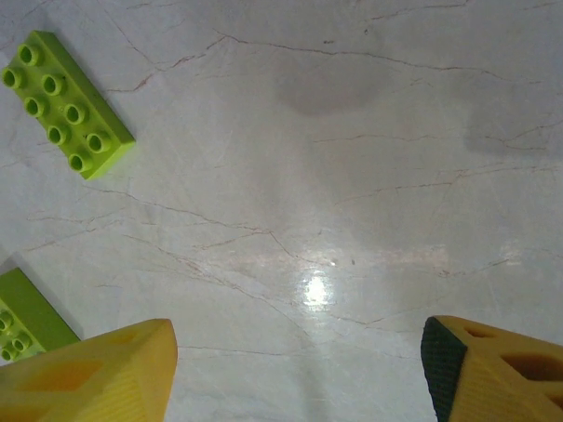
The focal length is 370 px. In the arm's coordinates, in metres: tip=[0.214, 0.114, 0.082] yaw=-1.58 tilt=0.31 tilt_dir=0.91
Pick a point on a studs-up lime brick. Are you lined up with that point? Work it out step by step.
Studs-up lime brick: at (57, 94)
Spot straight below the gripper: (339, 236)
Offset right in the picture ≈ -0.126 m
Offset up in the picture ≈ 0.063 m
Picture right, in the arm's axes = (cos(yaw), sin(yaw)) = (cos(-1.58), sin(-1.58)) = (-0.009, -1.000)
Picture up, in the arm's axes = (-sin(yaw), cos(yaw)) = (1.000, -0.009)
Move = offset right × picture right + offset up × picture up = -0.126 × (-0.009, -1.000) + 0.063 × (1.000, -0.009) = (0.064, 0.125) m
Goal = tip + move = (0.214, 0.114) + (0.064, 0.125) = (0.278, 0.239) m
Length of the move = √(0.064² + 0.125²) = 0.140 m
Lined up (within 0.02 m)? 0.140 ≥ 0.02, so no
